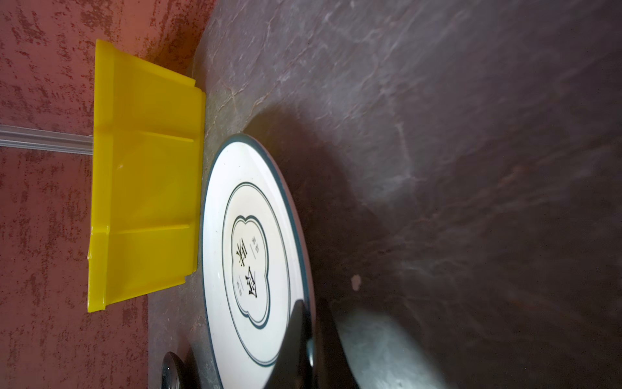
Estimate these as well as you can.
distance camera to the point at (501, 207) (cm): 7
the point at (255, 160) camera depth (cm): 14
further back: the point at (63, 261) or the point at (382, 110): point at (63, 261)
the point at (440, 278) camera range (cm): 8
